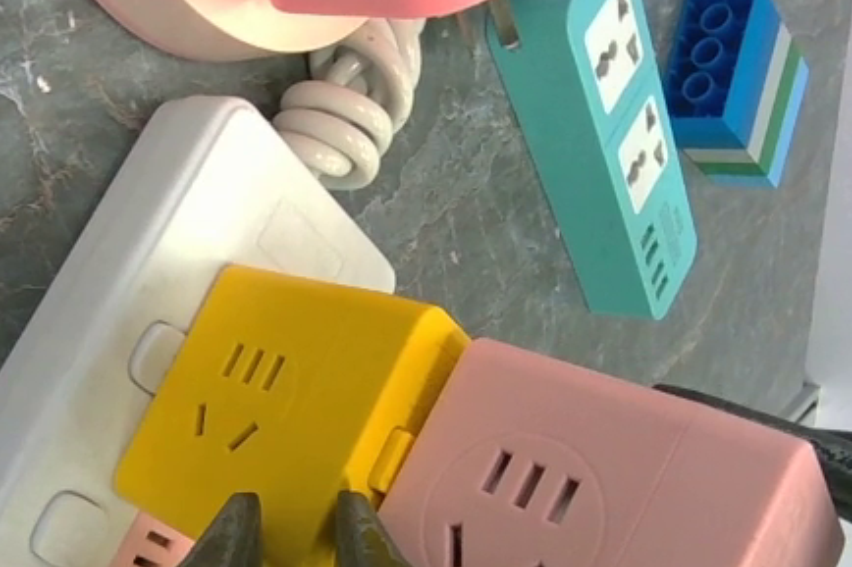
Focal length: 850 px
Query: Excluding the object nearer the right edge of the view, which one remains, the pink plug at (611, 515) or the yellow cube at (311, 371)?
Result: The yellow cube
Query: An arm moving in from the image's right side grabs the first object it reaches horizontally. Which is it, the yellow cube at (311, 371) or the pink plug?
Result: The pink plug
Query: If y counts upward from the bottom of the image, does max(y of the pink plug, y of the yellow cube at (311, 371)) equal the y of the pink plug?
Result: No
